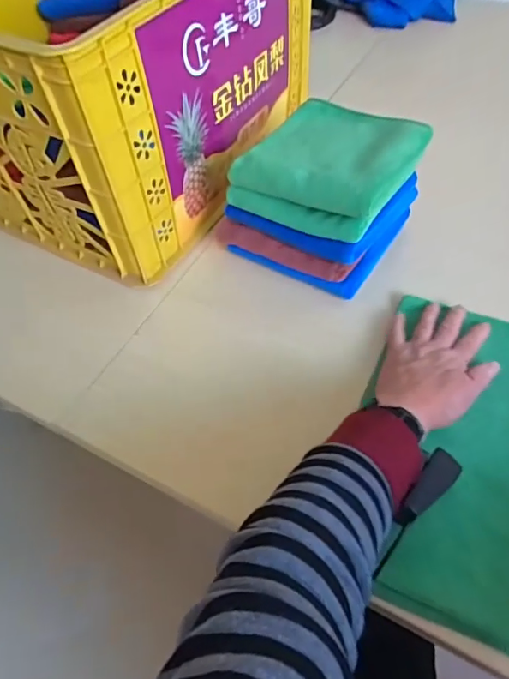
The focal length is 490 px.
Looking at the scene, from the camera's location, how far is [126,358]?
57.6cm

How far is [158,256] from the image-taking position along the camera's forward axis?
618mm

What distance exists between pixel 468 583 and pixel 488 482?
90mm

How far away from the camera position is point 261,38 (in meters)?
0.627

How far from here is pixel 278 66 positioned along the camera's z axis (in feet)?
2.268

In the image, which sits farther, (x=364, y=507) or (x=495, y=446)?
(x=495, y=446)

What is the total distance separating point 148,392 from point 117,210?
0.679 ft

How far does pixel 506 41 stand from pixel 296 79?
553 millimetres

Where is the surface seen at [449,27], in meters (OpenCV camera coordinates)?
(0.431, -0.689, 1.085)

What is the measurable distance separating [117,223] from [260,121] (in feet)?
0.963

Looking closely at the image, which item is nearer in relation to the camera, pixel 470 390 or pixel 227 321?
pixel 470 390

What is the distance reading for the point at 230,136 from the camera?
65.1 cm

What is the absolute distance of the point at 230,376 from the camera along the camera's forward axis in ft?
1.935

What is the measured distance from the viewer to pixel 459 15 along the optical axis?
112.2cm

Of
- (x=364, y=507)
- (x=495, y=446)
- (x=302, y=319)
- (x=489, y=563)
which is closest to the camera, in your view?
(x=364, y=507)

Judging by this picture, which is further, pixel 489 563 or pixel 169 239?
pixel 169 239

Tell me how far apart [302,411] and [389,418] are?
0.179m

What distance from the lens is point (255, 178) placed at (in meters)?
0.534

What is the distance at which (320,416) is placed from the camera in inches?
21.82

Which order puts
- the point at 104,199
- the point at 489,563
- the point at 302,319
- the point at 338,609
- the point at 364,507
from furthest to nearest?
the point at 302,319 → the point at 104,199 → the point at 489,563 → the point at 364,507 → the point at 338,609

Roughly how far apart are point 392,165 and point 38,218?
17.79 inches

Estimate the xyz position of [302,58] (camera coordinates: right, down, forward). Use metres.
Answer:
(0.073, -0.433, 0.756)

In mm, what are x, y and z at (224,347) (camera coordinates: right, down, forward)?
(-37, 10, 599)
